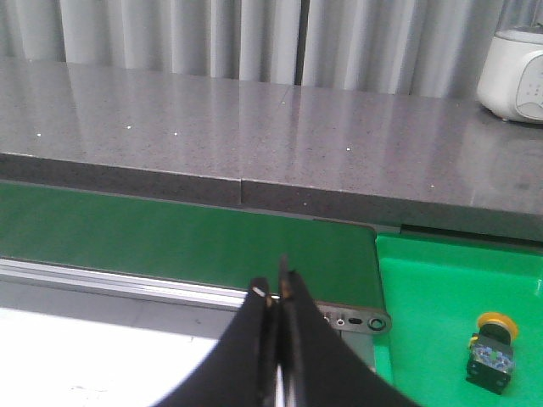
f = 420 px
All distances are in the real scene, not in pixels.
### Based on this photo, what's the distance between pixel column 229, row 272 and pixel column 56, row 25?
43.2 inches

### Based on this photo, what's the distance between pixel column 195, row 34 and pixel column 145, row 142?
23.3 inches

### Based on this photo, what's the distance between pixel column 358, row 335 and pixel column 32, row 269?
13.6 inches

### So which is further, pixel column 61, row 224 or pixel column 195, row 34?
pixel column 195, row 34

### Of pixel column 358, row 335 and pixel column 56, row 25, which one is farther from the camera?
pixel column 56, row 25

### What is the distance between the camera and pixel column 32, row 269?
16.7 inches

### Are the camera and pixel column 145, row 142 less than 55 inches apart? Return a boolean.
true

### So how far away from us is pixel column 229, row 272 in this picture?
16.8 inches

